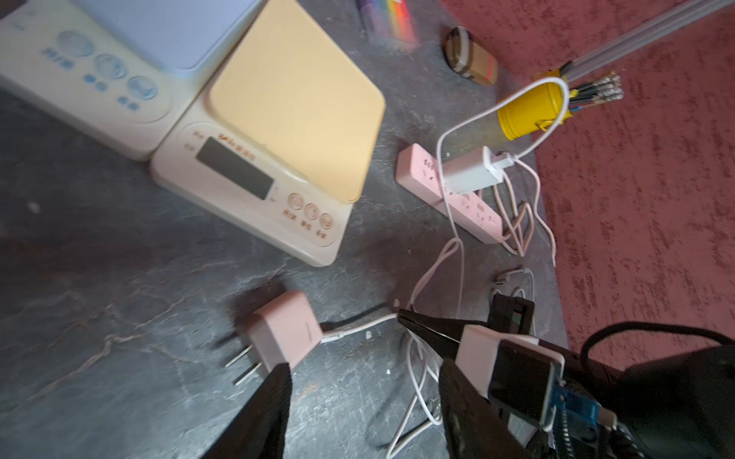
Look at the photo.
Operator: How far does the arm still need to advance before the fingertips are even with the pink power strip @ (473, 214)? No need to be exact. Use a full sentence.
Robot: Measured along the approach axis, the fingertips are short of the pink power strip @ (473, 214) by 0.27 meters.
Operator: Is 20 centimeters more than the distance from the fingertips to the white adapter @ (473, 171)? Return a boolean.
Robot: false
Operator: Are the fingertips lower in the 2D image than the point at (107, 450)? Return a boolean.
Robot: False.
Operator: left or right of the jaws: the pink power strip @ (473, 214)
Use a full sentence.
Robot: Measured against the claw, the pink power strip @ (473, 214) lies right.
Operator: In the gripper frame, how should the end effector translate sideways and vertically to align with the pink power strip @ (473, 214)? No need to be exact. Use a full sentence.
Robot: To center the pink power strip @ (473, 214) on the tool axis, the gripper moves 0.15 meters to the right and 0.06 meters down.
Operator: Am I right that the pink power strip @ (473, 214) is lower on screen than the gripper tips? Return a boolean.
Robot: False.
